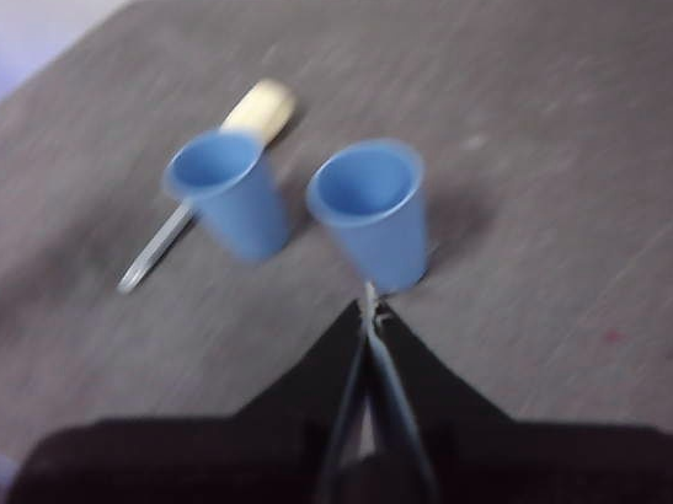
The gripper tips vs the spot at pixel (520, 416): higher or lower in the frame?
The gripper tips are higher in the frame.

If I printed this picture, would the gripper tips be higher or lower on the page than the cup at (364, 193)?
The gripper tips are lower in the picture.

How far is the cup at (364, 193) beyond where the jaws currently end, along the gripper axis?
Looks like 31.4 cm.

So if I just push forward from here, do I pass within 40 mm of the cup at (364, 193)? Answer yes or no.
No

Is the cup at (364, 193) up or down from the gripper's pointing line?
Move the gripper down.

